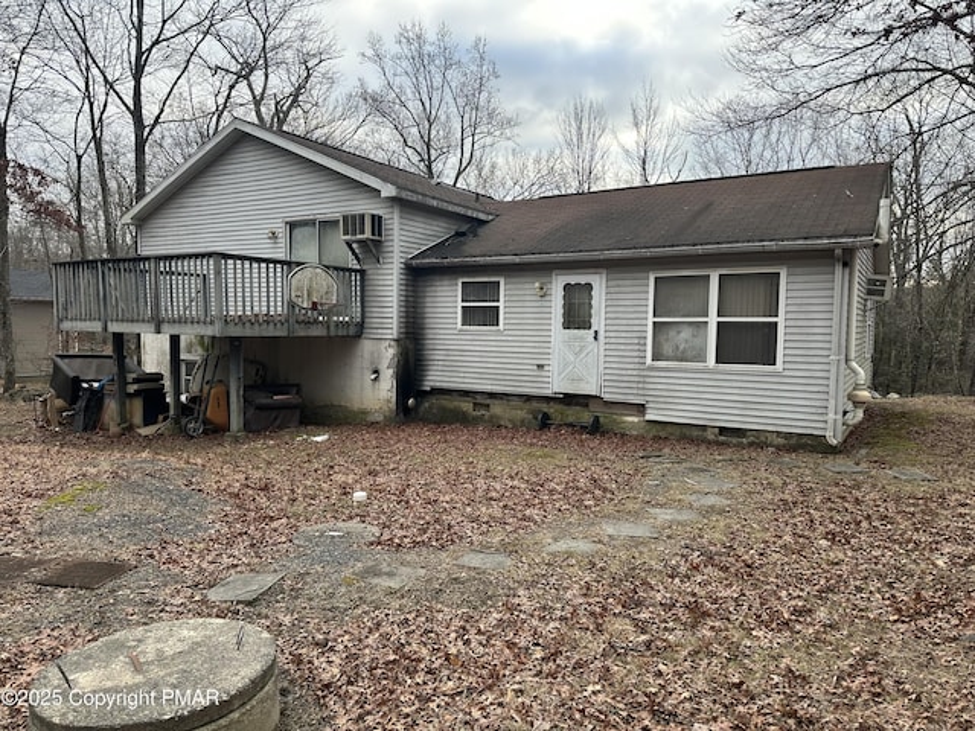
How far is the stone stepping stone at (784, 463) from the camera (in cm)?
824.2
